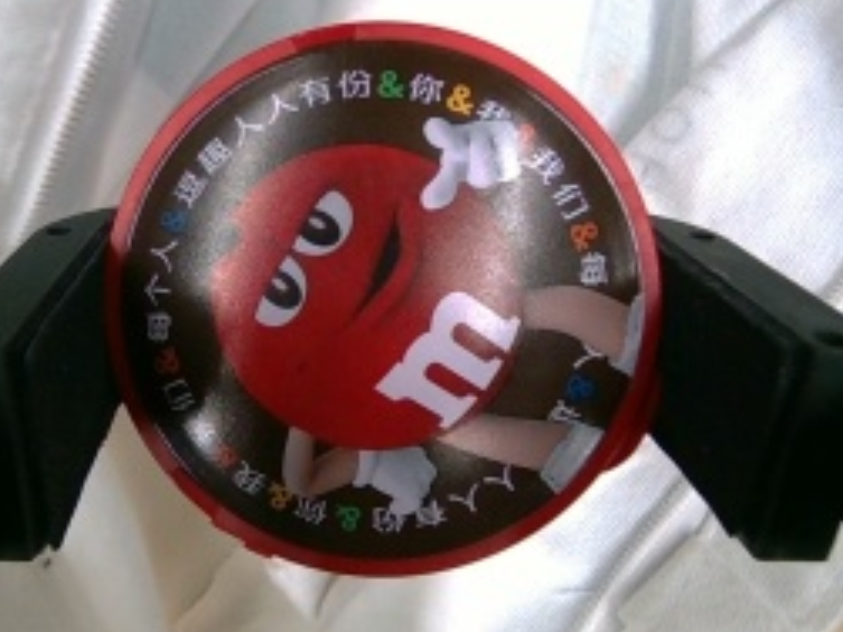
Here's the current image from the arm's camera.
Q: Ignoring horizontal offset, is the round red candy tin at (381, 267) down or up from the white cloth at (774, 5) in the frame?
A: down
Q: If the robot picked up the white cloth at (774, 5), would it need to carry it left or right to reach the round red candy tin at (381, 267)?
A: left
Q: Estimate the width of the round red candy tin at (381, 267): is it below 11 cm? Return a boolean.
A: true
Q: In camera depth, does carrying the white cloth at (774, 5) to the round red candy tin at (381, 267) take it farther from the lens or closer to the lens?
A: closer
